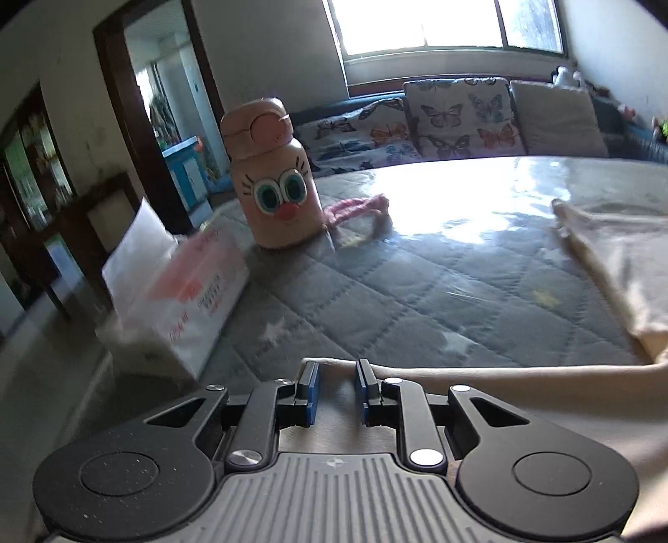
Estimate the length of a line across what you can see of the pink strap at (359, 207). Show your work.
Actual size ≈ 7.1 cm
Edge pixels: (325, 217), (388, 200)
Apparent size = √((388 - 325)² + (217 - 200)²) = 65 px
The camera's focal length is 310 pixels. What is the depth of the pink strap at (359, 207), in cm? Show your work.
Depth = focal length × actual size / apparent size = 310 × 7.1 / 65 = 33.9 cm
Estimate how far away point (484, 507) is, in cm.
4.1
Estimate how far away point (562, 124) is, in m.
1.247
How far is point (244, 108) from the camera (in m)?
0.236
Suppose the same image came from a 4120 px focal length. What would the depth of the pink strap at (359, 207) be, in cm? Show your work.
Depth = focal length × actual size / apparent size = 4120 × 7.1 / 65 = 450.0 cm
